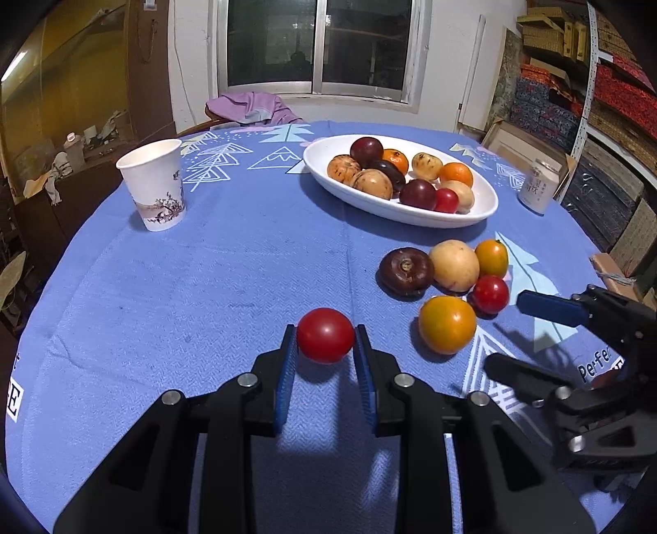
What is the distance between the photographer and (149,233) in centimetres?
22.0

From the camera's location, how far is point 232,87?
1087 mm

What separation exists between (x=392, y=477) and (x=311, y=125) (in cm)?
58.1

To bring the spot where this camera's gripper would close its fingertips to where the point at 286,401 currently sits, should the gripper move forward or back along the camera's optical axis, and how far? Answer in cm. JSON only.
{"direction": "back", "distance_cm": 5.0}

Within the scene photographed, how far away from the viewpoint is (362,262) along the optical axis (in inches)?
8.17

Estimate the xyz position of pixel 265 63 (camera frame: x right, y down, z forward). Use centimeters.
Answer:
(-33.4, -116.0, 103.0)

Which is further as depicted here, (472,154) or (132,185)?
(472,154)

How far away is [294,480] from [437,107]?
167.0 centimetres

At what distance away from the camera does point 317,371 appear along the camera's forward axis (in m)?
0.140

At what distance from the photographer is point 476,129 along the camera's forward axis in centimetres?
121.4

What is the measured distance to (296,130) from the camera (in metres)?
0.466

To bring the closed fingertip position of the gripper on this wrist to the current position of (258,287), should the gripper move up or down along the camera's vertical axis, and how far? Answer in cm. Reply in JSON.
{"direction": "up", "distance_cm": 2.3}

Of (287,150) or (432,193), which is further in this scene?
(287,150)

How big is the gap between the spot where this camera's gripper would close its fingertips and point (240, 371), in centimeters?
5.5

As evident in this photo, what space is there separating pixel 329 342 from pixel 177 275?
147mm

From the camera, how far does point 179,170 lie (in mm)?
210

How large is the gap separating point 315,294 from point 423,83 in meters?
1.507

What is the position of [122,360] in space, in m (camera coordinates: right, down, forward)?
(-0.138, 0.061, 0.123)

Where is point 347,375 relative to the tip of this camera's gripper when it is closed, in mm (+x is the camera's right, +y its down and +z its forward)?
(14, 27, 9)

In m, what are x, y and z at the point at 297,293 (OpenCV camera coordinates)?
(-0.020, 0.016, 0.181)

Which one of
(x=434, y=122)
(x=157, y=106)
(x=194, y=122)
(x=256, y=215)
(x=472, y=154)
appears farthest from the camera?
(x=434, y=122)

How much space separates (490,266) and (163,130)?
1.374 meters

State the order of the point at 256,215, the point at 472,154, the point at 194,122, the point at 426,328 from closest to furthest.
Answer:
the point at 426,328 → the point at 256,215 → the point at 472,154 → the point at 194,122

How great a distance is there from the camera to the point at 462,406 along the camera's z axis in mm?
65

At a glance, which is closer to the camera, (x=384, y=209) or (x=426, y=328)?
(x=426, y=328)

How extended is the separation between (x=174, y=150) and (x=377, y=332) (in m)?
0.236

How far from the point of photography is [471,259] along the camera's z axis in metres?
0.175
